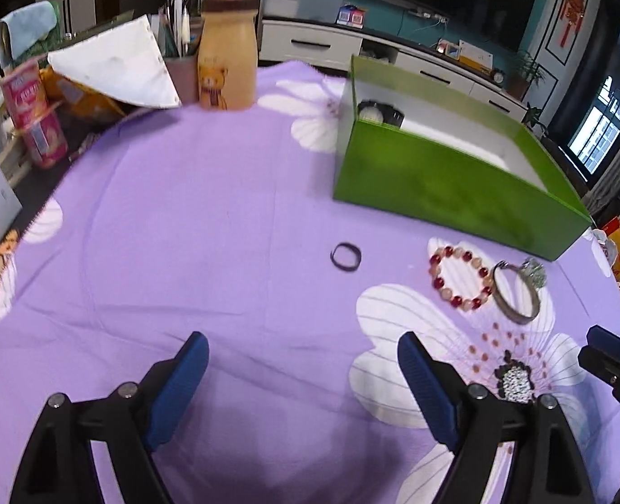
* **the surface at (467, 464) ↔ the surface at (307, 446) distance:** 9 cm
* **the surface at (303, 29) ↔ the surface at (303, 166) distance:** 161 cm
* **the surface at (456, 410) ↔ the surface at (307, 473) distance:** 9 cm
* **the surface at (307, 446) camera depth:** 11 cm
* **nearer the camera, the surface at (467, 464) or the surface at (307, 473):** The surface at (467, 464)
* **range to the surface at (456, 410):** 6 cm
